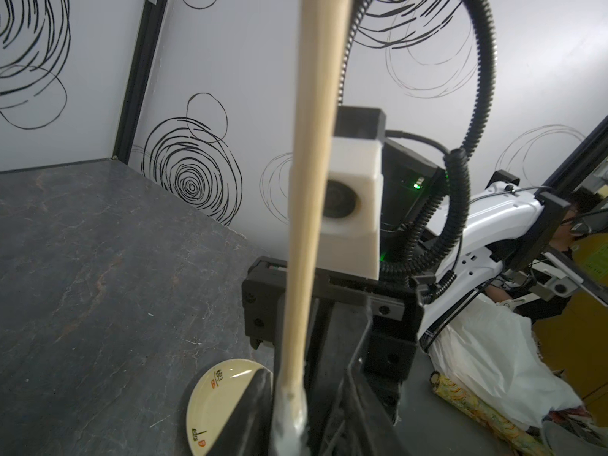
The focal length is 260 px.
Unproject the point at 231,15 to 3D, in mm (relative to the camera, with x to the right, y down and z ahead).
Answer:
(-168, -461, 595)

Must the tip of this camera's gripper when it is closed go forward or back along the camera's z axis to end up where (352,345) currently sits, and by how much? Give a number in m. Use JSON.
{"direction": "forward", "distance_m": 0.018}

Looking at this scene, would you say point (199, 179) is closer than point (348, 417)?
No

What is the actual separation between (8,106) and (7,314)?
1.247ft

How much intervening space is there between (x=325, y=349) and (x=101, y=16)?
2.455ft

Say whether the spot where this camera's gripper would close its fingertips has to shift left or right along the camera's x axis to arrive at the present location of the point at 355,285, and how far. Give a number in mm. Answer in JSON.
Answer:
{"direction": "right", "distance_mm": 30}

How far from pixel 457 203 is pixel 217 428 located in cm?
37.3

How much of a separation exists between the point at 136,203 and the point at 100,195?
6.7 centimetres

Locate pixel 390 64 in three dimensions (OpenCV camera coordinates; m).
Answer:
(0.195, -0.344, 0.577)

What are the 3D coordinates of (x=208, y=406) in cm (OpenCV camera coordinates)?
(-12.8, 22.3, 33.9)

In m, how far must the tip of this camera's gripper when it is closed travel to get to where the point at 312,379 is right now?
0.017

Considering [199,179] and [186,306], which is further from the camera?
[199,179]

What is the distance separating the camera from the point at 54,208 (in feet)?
1.547

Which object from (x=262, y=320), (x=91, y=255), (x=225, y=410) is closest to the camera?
(x=262, y=320)

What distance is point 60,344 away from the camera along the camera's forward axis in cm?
31.6

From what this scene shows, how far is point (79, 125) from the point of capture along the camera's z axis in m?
0.601

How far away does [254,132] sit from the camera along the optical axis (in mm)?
672

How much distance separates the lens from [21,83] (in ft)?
1.535

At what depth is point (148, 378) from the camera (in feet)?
1.101

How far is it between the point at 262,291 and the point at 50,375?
327 mm

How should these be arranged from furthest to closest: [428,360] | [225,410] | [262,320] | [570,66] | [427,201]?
[428,360] → [570,66] → [225,410] → [427,201] → [262,320]

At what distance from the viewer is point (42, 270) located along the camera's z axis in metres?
0.374

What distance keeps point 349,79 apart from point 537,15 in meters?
0.378

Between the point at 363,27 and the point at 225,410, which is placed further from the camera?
the point at 363,27

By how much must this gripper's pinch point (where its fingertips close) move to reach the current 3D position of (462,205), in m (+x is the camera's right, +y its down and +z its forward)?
(0.086, -0.063, 0.044)

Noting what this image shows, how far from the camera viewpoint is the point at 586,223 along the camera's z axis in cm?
49.6

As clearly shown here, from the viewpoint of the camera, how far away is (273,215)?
740 mm
